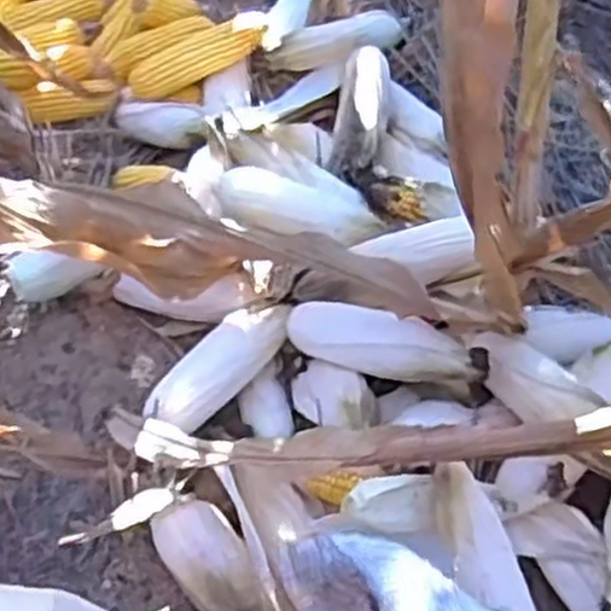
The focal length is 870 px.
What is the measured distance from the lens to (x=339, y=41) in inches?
46.33

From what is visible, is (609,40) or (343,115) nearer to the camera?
(343,115)

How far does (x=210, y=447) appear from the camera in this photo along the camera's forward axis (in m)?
0.785

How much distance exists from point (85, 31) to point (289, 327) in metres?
0.600

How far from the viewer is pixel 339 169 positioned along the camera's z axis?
3.317 ft

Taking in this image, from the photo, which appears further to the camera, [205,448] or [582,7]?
[582,7]

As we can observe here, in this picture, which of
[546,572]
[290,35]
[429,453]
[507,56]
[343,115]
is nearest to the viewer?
[507,56]

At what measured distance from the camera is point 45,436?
2.557 ft

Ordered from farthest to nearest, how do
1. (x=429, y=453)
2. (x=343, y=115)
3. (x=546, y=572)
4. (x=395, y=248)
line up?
(x=343, y=115) → (x=395, y=248) → (x=546, y=572) → (x=429, y=453)

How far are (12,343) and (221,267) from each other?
0.271 m

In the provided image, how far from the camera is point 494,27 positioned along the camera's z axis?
52.2 cm

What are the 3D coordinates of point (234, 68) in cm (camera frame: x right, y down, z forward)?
(-10.0, -33.6, 120.9)

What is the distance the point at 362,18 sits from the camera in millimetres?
1166

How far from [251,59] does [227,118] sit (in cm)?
18.6

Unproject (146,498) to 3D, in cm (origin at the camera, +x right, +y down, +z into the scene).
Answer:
(-13.9, 16.8, 77.8)

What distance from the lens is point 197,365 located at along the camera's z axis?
2.868 feet

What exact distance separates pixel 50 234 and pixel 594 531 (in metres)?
0.527

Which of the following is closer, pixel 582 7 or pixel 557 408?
pixel 557 408

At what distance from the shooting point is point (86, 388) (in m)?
0.941

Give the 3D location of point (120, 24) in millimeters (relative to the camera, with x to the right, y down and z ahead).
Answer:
(-263, -399, 1213)

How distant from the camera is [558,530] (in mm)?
767

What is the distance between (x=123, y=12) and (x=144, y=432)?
0.678 meters

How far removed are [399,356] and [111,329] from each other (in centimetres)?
33.1
